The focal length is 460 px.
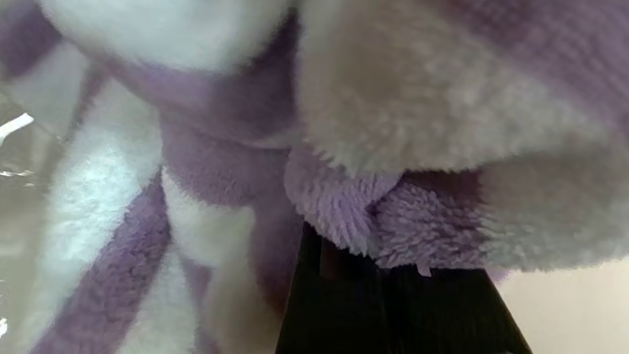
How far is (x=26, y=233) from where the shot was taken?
0.145 m

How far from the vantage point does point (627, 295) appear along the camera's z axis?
20.6cm

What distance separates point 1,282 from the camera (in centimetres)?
14.6

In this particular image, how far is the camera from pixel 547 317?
19.8cm

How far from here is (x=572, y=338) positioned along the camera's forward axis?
20.3cm

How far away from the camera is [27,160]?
5.58 inches
